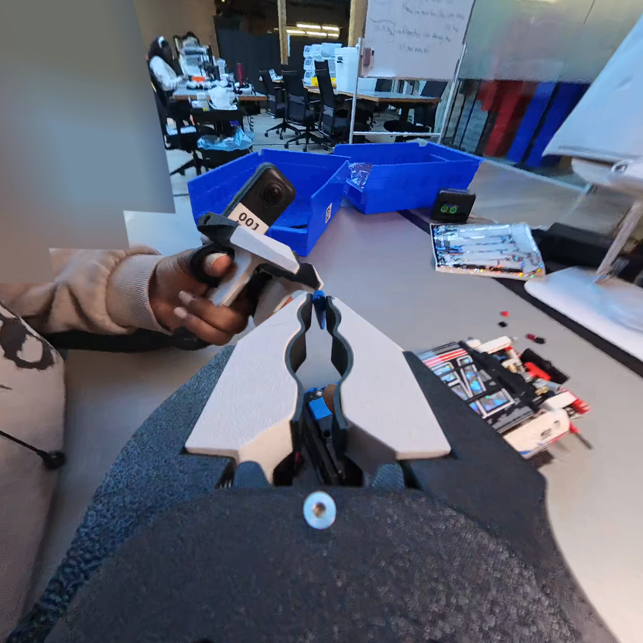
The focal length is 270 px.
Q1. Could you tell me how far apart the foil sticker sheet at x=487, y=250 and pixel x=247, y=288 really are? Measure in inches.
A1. 16.7

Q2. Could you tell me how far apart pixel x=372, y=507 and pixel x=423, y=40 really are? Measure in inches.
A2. 134.8

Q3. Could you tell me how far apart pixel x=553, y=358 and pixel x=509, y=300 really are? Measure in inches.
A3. 4.2

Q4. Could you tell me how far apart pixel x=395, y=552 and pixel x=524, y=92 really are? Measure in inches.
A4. 222.2

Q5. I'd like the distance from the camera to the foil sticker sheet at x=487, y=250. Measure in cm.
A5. 46.2

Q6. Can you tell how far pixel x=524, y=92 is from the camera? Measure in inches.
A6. 147.3

